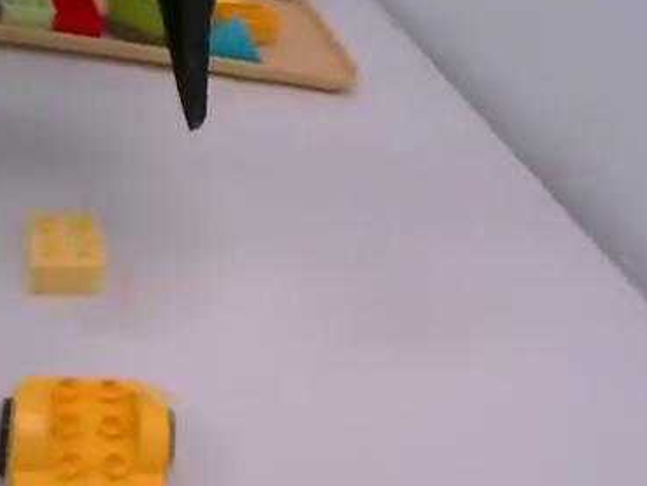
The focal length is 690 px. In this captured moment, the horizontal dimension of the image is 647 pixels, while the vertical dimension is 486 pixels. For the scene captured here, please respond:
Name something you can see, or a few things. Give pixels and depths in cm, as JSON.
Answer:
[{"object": "block", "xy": [65, 255], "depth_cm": 29.4}]

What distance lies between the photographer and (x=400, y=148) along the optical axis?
0.55 meters

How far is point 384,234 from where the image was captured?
449mm

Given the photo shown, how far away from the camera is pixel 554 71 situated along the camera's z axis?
63.0 cm

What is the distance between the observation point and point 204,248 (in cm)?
36.8

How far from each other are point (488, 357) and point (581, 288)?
0.445 ft

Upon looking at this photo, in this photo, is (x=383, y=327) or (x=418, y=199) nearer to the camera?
(x=383, y=327)

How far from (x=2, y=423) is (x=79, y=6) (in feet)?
1.11

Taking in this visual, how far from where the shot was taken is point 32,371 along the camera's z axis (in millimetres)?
266

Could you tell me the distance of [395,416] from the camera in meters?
0.33

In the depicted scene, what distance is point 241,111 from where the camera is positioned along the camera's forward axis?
1.630 ft

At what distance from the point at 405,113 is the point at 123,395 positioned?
415mm

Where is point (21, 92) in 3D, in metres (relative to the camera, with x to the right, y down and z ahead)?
(-0.185, -0.093, 0.411)

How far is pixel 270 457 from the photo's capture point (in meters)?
0.28

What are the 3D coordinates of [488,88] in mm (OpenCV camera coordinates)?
(154, -146, 694)

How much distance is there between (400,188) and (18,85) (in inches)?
10.41

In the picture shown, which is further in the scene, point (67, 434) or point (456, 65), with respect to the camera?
point (456, 65)

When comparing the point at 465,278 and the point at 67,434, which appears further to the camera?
the point at 465,278
